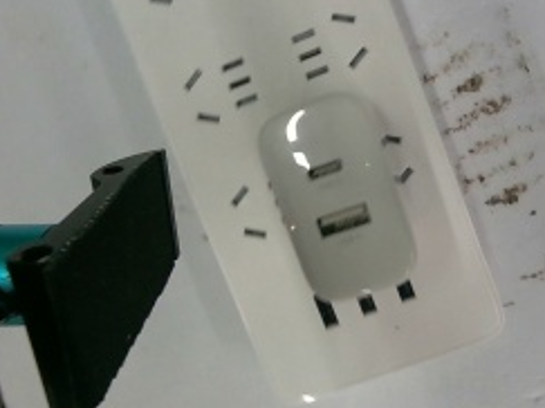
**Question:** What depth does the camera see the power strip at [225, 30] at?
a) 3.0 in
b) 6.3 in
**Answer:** b)

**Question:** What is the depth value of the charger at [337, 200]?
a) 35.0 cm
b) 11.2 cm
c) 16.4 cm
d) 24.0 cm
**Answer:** c)

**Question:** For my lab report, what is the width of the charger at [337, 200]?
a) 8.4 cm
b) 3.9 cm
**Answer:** b)

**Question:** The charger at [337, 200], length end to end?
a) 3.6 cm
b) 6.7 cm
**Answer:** b)

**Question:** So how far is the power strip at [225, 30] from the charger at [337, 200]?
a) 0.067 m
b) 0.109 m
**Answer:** a)

